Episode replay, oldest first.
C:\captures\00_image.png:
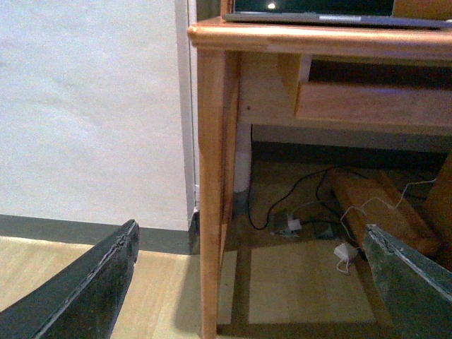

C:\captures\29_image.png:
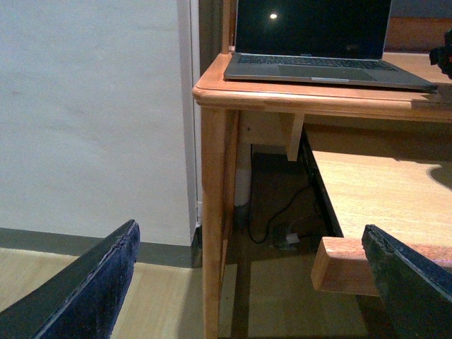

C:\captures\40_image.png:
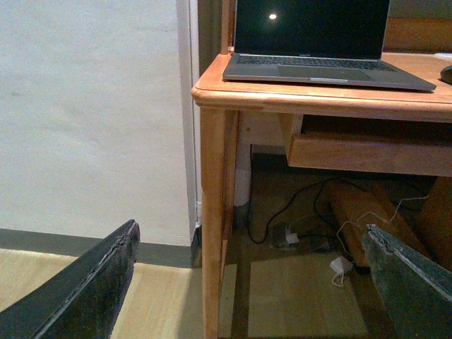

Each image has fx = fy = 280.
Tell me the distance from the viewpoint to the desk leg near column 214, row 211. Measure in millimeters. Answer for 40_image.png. About 492 mm.
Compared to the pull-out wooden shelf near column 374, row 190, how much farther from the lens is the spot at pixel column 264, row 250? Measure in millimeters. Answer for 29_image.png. About 734 mm.
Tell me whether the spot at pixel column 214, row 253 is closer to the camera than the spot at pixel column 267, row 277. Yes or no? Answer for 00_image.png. Yes.
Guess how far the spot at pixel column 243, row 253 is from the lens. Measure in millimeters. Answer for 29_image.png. About 1043 mm.
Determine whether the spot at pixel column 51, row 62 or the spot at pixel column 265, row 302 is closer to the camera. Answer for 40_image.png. The spot at pixel column 51, row 62.
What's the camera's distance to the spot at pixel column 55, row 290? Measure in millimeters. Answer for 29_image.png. About 65 mm.
